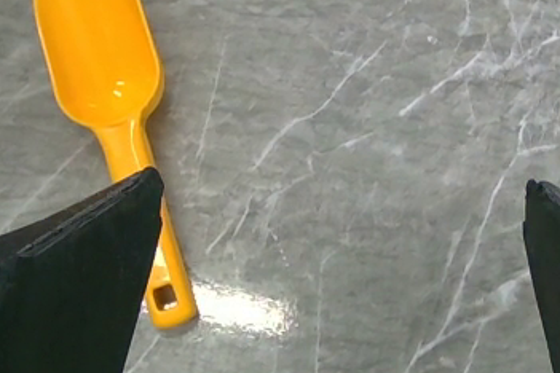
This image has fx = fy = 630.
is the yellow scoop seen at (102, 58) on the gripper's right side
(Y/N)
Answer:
N
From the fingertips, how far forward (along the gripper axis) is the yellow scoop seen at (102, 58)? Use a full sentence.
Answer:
Moving straight along its axis, the tool tip reaches the level of the yellow scoop seen at (102, 58) after 16.6 centimeters.
